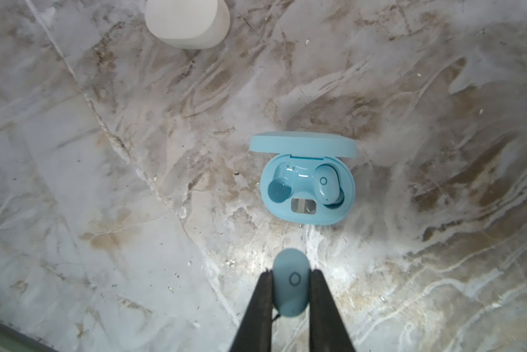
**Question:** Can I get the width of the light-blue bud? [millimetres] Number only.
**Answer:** 12

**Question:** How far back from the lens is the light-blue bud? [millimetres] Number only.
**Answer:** 85

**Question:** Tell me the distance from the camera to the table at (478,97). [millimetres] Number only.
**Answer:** 147

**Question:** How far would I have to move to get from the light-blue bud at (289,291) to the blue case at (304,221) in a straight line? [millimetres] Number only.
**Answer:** 67

